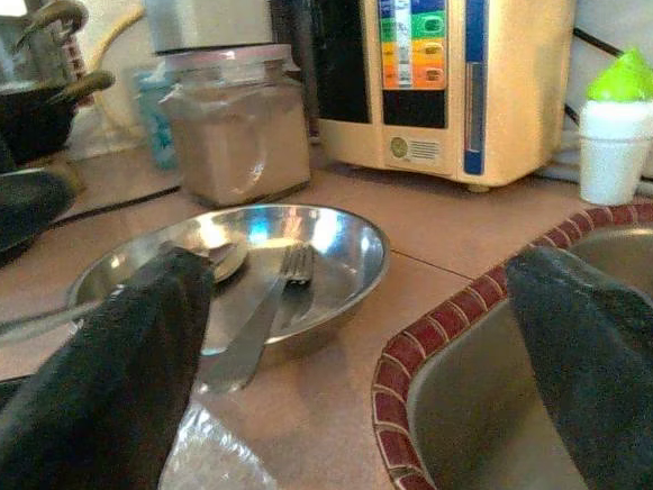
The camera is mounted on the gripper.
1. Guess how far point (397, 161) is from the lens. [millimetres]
Depth: 428 millimetres.
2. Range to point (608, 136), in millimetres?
339 millimetres or so.
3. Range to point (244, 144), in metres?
Roughly 0.410 metres from the viewpoint.
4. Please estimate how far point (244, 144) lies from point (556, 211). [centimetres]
Roughly 27.6 centimetres.
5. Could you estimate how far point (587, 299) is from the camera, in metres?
0.073 metres.
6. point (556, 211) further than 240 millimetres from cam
yes
